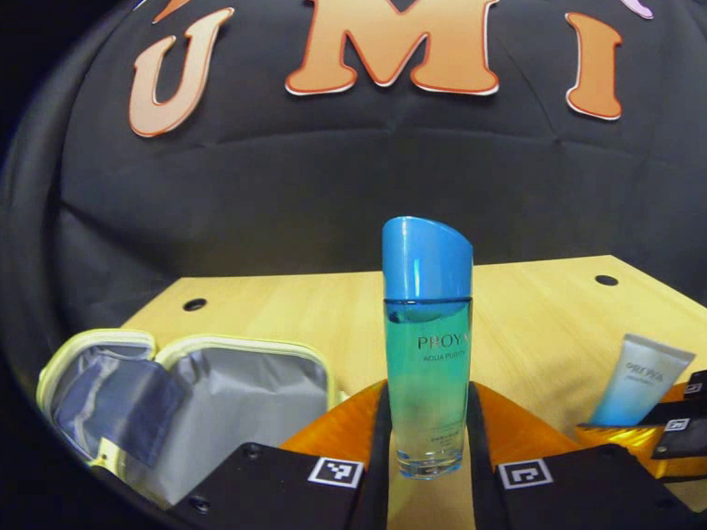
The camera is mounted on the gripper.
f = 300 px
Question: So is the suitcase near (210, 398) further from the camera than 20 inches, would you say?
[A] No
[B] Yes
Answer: [A] No

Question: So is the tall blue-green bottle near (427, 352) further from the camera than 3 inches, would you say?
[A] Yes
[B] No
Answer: [A] Yes

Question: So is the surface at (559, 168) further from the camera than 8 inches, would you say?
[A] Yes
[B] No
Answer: [A] Yes

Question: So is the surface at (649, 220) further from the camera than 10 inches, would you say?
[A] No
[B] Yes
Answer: [B] Yes

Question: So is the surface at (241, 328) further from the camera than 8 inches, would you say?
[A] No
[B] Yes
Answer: [B] Yes

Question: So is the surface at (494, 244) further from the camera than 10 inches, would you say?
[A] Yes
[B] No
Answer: [A] Yes

